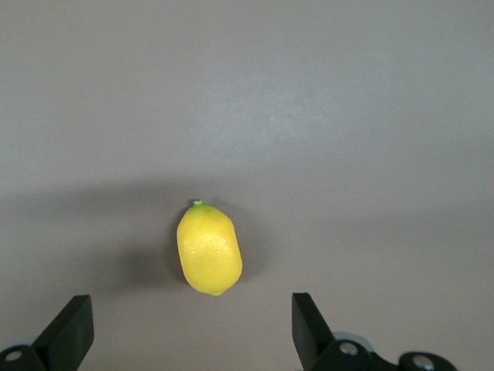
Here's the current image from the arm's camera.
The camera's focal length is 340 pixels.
What gripper opening do I need for the lemon?
Answer:
Approximately 5 cm
what depth is the lemon at
Answer:
Approximately 30 cm
The lemon length?
Answer:
Approximately 9 cm
